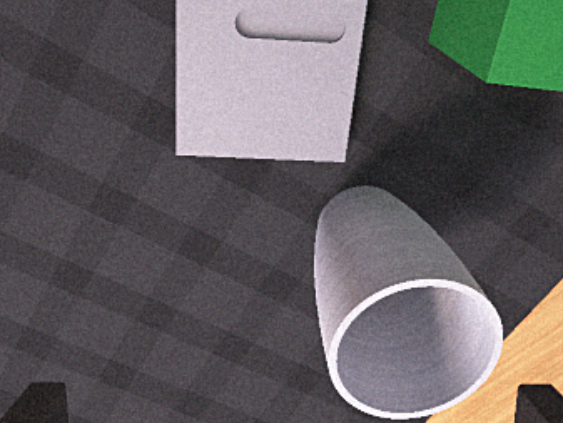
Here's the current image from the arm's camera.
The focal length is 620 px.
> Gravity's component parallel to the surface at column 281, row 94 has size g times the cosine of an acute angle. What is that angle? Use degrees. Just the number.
90
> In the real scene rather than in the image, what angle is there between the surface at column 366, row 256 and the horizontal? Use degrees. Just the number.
88
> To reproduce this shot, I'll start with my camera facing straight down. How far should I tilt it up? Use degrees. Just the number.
27
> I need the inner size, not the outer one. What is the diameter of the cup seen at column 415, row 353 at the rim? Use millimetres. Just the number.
60
